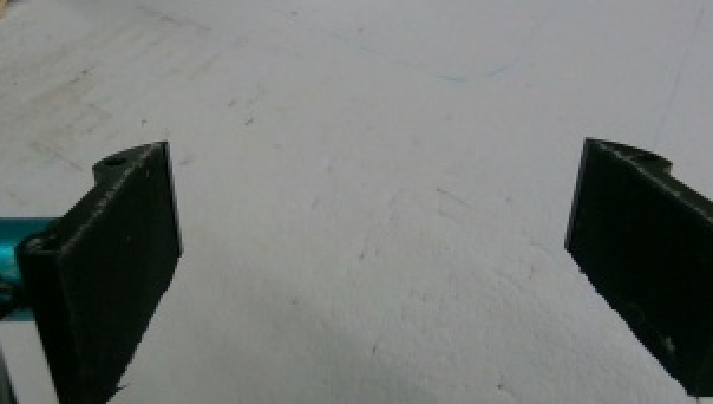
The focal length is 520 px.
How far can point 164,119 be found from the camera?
0.693 ft

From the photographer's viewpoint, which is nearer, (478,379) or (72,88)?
(478,379)

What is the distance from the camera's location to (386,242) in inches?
6.98

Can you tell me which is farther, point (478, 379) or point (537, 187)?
point (537, 187)

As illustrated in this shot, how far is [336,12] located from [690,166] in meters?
0.179

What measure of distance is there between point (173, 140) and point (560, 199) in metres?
0.152

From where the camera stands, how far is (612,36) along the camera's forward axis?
0.271 metres

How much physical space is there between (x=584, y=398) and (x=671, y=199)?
85mm

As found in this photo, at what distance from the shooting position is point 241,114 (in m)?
0.216

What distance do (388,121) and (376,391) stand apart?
0.114 m

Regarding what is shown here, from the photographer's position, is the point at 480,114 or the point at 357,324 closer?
the point at 357,324

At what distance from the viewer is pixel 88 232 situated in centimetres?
7.3

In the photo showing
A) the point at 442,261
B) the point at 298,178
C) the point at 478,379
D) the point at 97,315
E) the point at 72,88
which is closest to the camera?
the point at 97,315

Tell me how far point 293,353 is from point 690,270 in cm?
10.4

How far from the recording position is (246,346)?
5.91 inches

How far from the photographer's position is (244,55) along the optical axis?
24.4 centimetres

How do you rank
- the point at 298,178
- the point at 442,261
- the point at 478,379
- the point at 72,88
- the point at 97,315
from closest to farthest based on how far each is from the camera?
1. the point at 97,315
2. the point at 478,379
3. the point at 442,261
4. the point at 298,178
5. the point at 72,88

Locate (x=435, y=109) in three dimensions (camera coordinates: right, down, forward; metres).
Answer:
(0.034, -0.040, 0.224)

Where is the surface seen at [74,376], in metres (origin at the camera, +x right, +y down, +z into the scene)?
(-0.040, 0.025, 0.071)

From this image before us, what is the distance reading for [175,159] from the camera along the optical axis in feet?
0.646

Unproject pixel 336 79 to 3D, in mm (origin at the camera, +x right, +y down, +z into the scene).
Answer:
(-9, -56, 235)

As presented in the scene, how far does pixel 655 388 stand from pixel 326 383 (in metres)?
0.093

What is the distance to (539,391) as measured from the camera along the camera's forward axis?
147 mm
